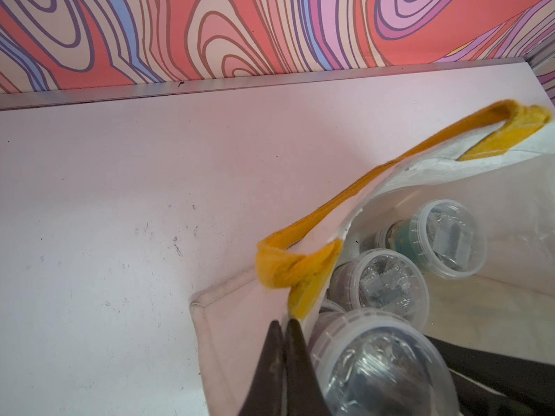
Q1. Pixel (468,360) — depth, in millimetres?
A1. About 115 millimetres.

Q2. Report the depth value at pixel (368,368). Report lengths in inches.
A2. About 5 inches.

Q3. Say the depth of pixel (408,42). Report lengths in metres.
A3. About 0.43 metres.

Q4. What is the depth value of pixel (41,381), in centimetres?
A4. About 23 centimetres.

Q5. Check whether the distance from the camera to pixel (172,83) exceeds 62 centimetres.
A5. No.

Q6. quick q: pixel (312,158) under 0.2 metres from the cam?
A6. No.

